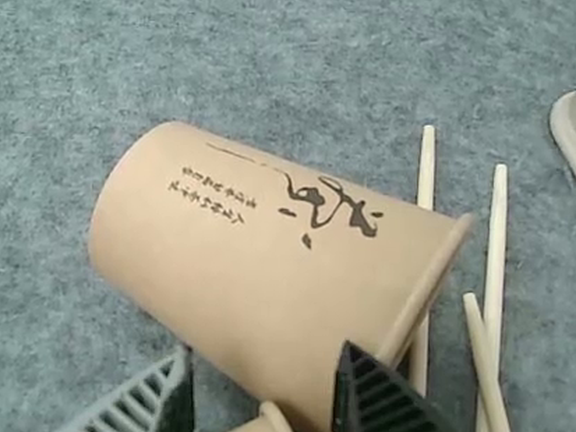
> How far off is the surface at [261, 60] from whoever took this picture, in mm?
285 mm
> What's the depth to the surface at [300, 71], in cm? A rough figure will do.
28 cm
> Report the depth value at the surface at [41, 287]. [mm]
212 mm
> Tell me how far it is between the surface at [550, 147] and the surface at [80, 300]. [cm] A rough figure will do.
20 cm
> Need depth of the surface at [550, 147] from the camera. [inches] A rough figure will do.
11 in
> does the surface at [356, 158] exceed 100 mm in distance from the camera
yes
